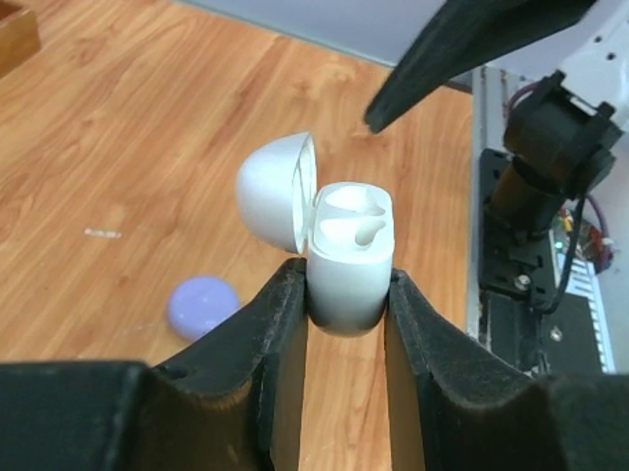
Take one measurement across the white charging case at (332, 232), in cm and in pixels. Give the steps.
True size ≈ 4.6 cm
Endpoints: (270, 144), (383, 303)
Size in pixels = √((383 − 270)² + (303 − 144)²) = 195 px
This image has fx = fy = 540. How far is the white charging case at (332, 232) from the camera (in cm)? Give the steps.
Distance = focal length × true size / size in pixels = 540 × 4.6 / 195 = 12.7 cm
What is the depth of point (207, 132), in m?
0.520
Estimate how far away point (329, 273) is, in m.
0.119
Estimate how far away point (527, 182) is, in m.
0.479
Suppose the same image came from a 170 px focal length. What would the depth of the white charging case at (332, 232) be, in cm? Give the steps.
Distance = focal length × true size / size in pixels = 170 × 4.6 / 195 = 4.0 cm
